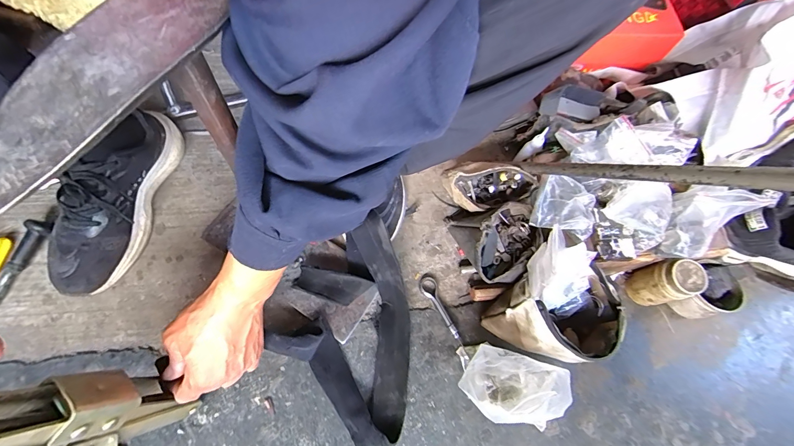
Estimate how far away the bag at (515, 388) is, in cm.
41.1
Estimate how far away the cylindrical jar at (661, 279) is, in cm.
48.0
